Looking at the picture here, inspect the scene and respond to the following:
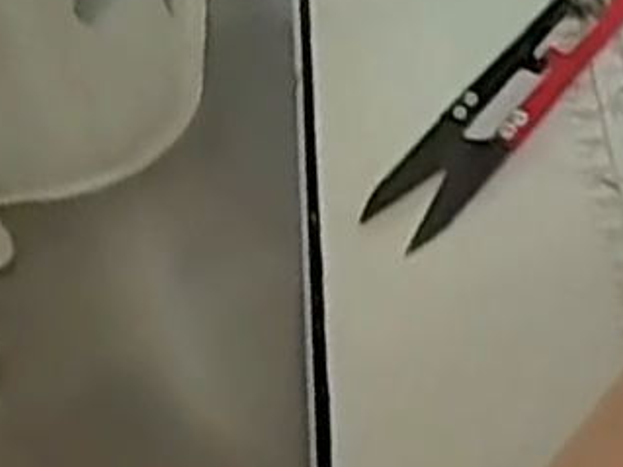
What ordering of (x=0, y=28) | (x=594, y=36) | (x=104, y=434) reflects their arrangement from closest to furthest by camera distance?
1. (x=0, y=28)
2. (x=594, y=36)
3. (x=104, y=434)

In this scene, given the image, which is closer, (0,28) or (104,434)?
(0,28)

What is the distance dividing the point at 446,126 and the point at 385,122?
0.053ft

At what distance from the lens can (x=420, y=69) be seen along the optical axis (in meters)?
0.392

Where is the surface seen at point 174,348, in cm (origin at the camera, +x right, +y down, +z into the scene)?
(-4.1, 3.5, 44.1)

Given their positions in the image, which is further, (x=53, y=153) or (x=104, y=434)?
(x=104, y=434)

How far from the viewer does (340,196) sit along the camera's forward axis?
36.5 cm

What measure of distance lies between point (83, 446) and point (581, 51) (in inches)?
7.74

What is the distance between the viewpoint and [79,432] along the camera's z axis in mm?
458

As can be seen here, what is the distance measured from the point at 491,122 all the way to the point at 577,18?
0.170ft

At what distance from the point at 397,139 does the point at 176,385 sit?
0.120 m

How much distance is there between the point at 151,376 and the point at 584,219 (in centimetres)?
15.7

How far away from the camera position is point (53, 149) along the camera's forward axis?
370mm

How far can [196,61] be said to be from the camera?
1.346ft

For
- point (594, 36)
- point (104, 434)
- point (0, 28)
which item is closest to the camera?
point (0, 28)

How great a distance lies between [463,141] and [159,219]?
0.098m

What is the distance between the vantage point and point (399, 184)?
0.360 meters

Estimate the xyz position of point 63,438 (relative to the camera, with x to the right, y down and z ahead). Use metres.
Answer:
(-0.076, 0.064, 0.459)

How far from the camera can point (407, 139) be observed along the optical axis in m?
0.372

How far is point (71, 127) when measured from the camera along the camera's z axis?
367 millimetres

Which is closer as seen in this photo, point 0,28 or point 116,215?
point 0,28

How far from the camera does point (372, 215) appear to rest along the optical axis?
0.356 meters

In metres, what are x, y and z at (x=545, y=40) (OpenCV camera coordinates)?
(0.064, -0.053, 0.397)
